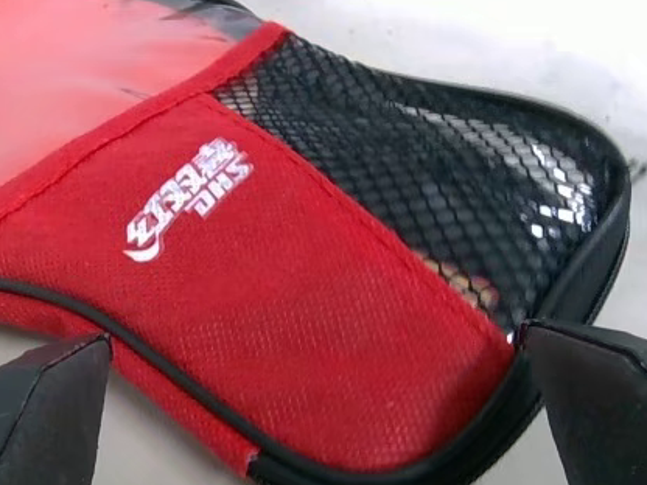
- viewer distance to the white logo at (188,193): 0.132 metres.
- the spot at pixel (433,448) depth value: 0.101 metres.
- camera-nearest of the spot at pixel (260,112) and the spot at pixel (518,341): The spot at pixel (518,341).
- lens-to-spot at pixel (73,188) distance: 0.132 metres.
- deeper object, the spot at pixel (426,232) vs the spot at pixel (229,41): The spot at pixel (229,41).
- measured distance the white logo at (188,193) to the spot at pixel (73,188): 0.026 metres.
